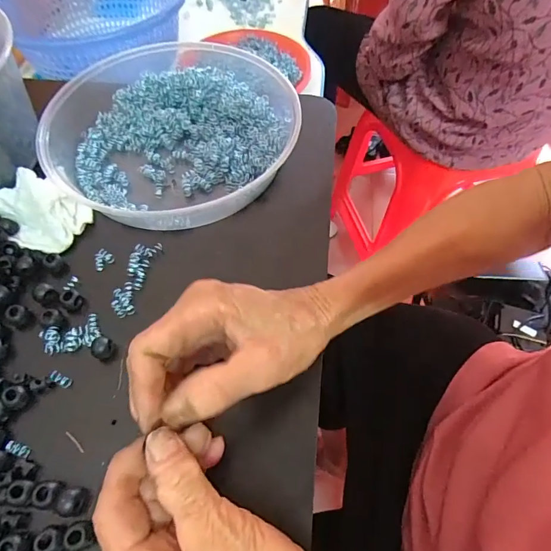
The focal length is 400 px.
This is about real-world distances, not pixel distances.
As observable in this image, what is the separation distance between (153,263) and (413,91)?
0.576 metres

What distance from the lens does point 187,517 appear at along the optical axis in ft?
0.566

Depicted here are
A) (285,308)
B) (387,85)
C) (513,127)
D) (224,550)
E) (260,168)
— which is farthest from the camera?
(387,85)

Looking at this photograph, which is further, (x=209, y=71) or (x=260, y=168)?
(x=209, y=71)

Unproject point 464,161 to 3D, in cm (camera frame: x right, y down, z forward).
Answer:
(35.5, -21.4, 75.2)

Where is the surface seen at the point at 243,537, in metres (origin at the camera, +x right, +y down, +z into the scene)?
(-0.014, 0.111, 0.170)

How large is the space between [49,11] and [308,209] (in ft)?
2.009

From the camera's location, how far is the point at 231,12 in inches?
28.92

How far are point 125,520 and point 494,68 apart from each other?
0.645 metres

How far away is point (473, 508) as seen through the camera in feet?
0.930

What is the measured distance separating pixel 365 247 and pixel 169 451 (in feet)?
3.113

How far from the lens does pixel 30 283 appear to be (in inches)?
12.72

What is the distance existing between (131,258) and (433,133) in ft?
1.913

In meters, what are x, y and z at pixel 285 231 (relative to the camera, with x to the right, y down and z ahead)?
(0.009, -0.038, 0.352)

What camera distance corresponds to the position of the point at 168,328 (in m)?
0.209

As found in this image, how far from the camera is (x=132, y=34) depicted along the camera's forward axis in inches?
20.62

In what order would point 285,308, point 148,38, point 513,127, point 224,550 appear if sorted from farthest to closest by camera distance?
point 513,127 → point 148,38 → point 285,308 → point 224,550

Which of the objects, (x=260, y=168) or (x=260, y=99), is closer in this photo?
(x=260, y=168)

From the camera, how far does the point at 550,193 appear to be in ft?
0.953

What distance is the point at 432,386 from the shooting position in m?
0.598

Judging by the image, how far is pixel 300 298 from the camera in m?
0.243

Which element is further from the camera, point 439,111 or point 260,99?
point 439,111

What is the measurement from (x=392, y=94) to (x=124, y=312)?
640mm
